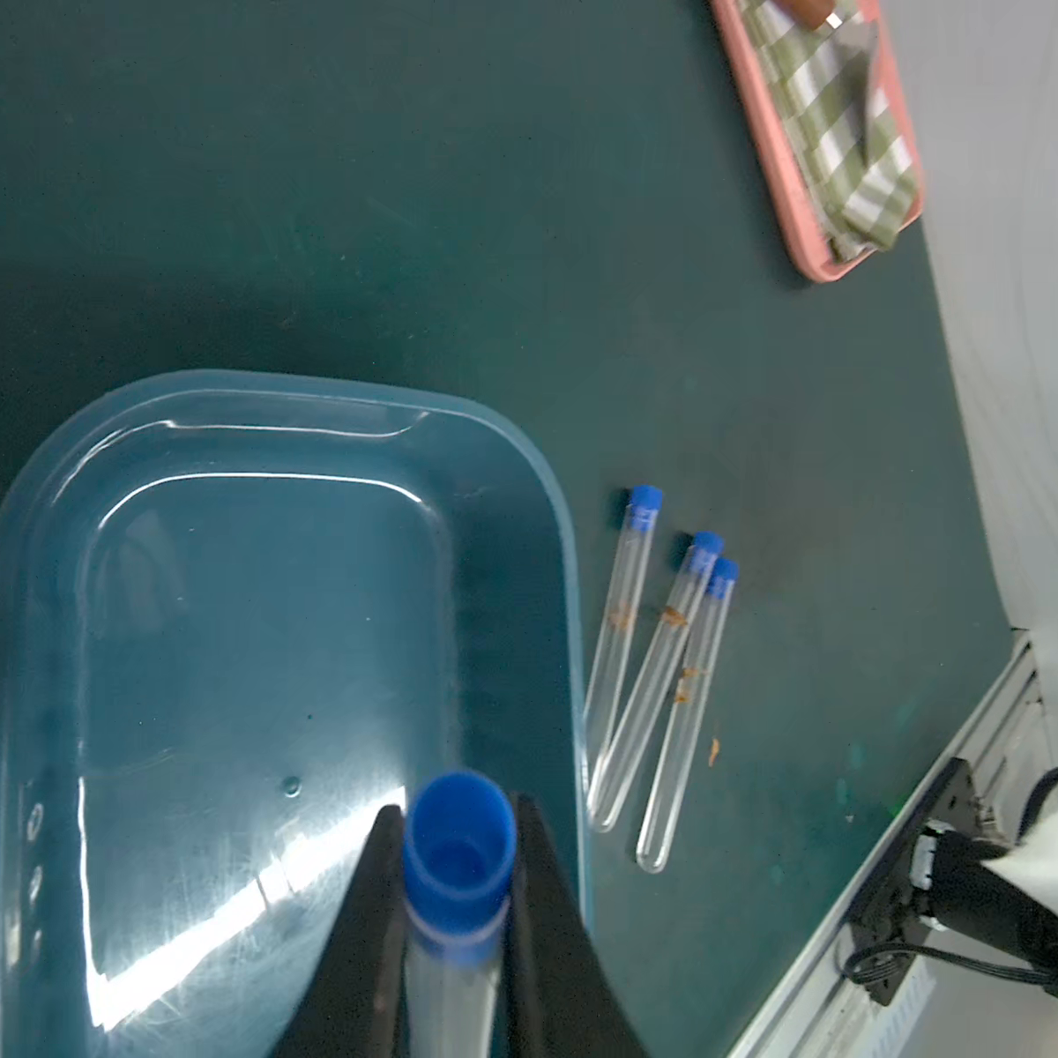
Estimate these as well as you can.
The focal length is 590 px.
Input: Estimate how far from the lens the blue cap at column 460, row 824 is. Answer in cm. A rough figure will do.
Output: Roughly 7 cm.
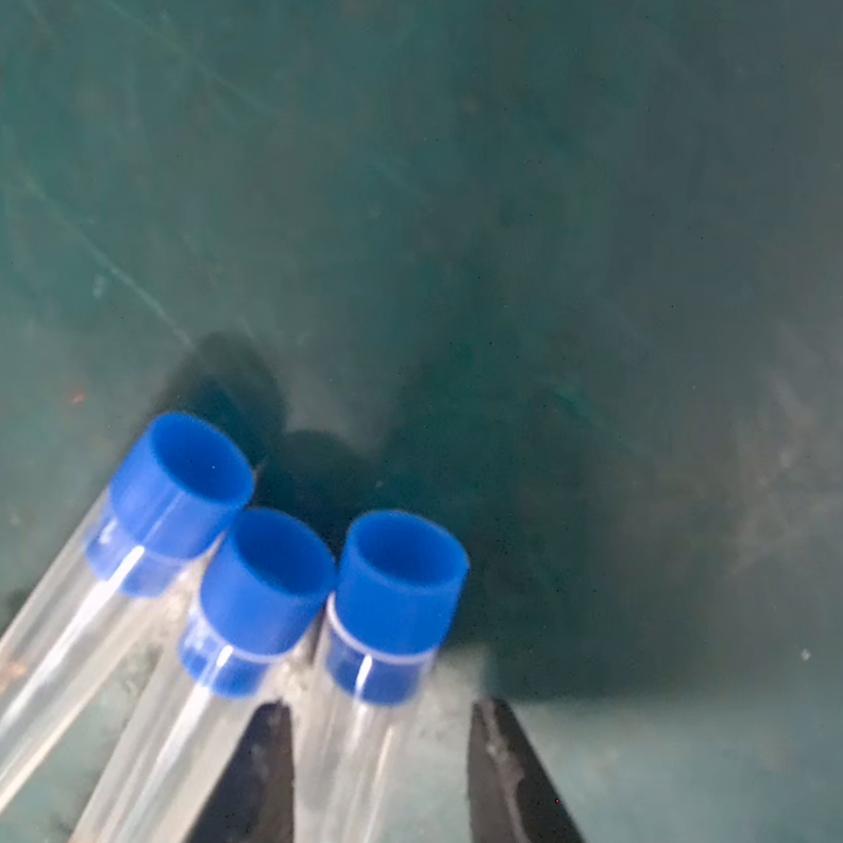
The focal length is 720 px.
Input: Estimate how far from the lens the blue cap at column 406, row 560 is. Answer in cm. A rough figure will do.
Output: Roughly 9 cm.
